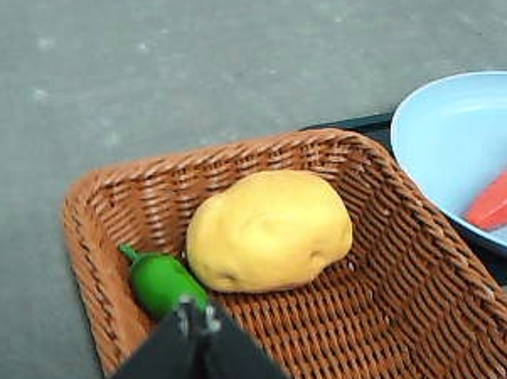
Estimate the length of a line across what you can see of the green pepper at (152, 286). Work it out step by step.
True size ≈ 2.9 cm
Endpoints: (138, 300), (178, 261)
Apparent size = √((178 - 138)² + (300 - 261)²) = 56 px
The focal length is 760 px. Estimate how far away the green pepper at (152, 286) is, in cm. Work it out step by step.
Depth = focal length · true size / apparent size = 760 · 2.9 / 56 = 39.4 cm
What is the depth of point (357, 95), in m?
0.59
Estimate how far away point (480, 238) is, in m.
0.45
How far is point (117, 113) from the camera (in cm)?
56.3
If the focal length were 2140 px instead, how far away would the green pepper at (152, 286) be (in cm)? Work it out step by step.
Depth = focal length · true size / apparent size = 2140 · 2.9 / 56 = 110.8 cm
